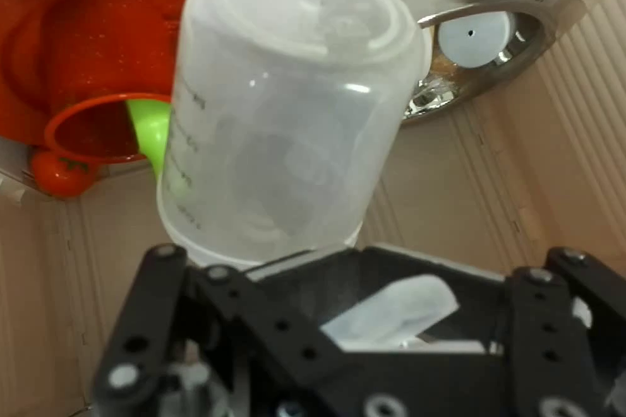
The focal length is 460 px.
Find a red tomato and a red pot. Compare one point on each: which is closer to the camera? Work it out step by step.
Red tomato: pixel (63, 173), depth ≈ 42.7 cm
Red pot: pixel (105, 57), depth ≈ 25.8 cm
Comparison: 25.8 < 42.7
Closer to the camera: red pot
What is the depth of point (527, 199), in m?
0.46
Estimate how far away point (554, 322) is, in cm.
9.1
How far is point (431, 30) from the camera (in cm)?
31.6
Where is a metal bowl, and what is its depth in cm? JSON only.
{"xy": [529, 39], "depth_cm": 33.1}
